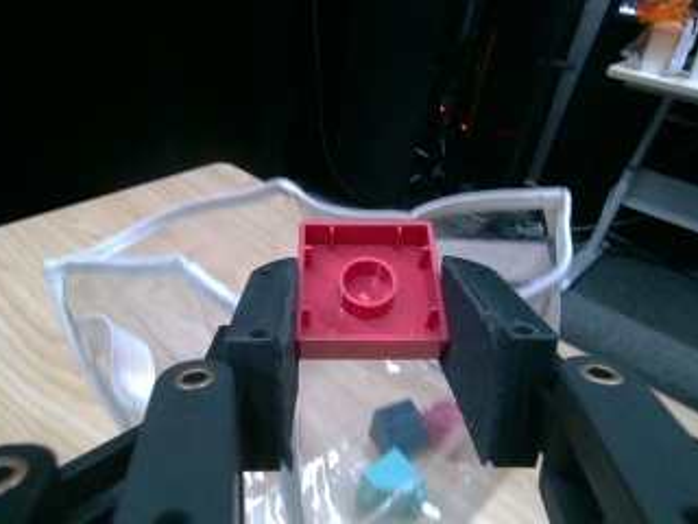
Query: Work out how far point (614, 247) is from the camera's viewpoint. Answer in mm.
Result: 1957 millimetres
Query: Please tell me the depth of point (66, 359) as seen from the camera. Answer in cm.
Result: 37.9 centimetres
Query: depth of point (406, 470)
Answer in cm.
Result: 30.6 centimetres
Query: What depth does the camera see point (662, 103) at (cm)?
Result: 153.5 centimetres
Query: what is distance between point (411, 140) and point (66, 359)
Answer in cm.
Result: 142.5 centimetres
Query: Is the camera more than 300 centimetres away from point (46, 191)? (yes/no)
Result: No
